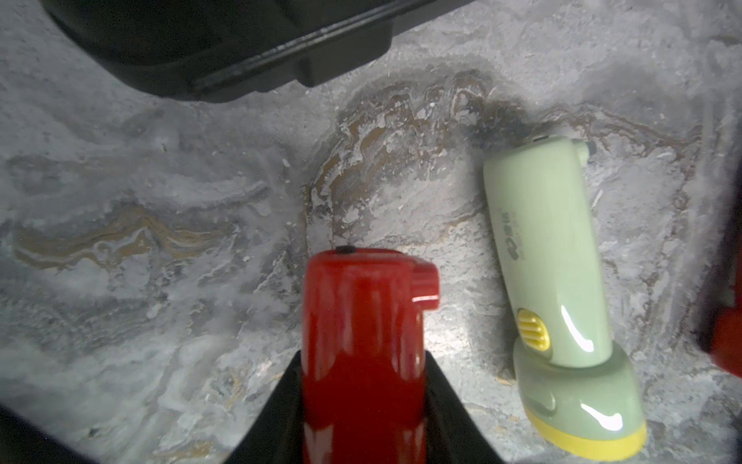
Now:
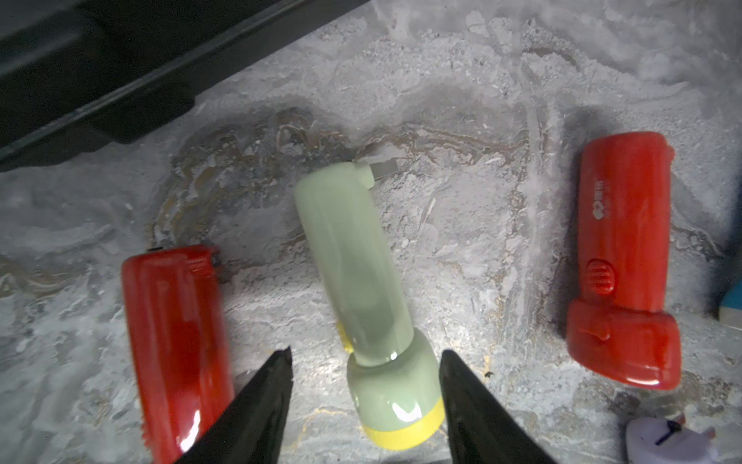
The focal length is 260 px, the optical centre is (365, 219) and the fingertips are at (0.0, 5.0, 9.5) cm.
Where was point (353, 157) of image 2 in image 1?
[527, 134]
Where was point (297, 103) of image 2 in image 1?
[478, 65]
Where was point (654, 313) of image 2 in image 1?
out of view
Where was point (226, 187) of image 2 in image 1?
[393, 152]
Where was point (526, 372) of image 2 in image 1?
[662, 382]
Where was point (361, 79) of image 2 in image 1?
[547, 46]
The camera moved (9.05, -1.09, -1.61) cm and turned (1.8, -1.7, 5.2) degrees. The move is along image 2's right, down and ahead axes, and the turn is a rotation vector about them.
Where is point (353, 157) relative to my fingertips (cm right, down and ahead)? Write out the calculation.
Match in image 1: (527, 134)
Lens distortion: small
With the camera's turn undone = (527, 134) rotated by (-1.8, 1.7, -5.2) degrees = (528, 127)
Parallax in x = 528 - 353 = 175 px
Pixels from centre = 528 - 365 = 163 px
Depth = (focal length * move right - pixels from centre * move ahead) / parallax = (260 * 9.05 - 163 * (-1.61)) / 175 = (2353 - (-262.43)) / 175 = 2615.43 / 175 = 14.9 cm
Right of the camera: about -0.7 cm
Down from the camera: about -3.4 cm
Offset = (right, down, depth) - fingertips = (-0.7, -3.4, 14.9) - (0.0, 5.0, 9.5) = (-0.7, -8.4, 5.4) cm
Is that point where the fingertips would close? no
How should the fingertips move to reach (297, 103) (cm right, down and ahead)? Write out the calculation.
Match in image 1: (478, 65)
Lens distortion: small
With the camera's turn undone = (478, 65) rotated by (-1.8, 1.7, -5.2) degrees = (471, 64)
Parallax in x = 471 - 297 = 174 px
Pixels from centre = 471 - 365 = 106 px
Depth = (focal length * move right - pixels from centre * move ahead) / parallax = (260 * 9.05 - 106 * (-1.61)) / 174 = (2353 - (-170.66)) / 174 = 2523.66 / 174 = 14.5 cm
Right of the camera: about -3.8 cm
Down from the camera: about -6.1 cm
Offset = (right, down, depth) - fingertips = (-3.8, -6.1, 14.5) - (0.0, 5.0, 9.5) = (-3.8, -11.1, 5.0) cm
Is that point where the fingertips would close? no
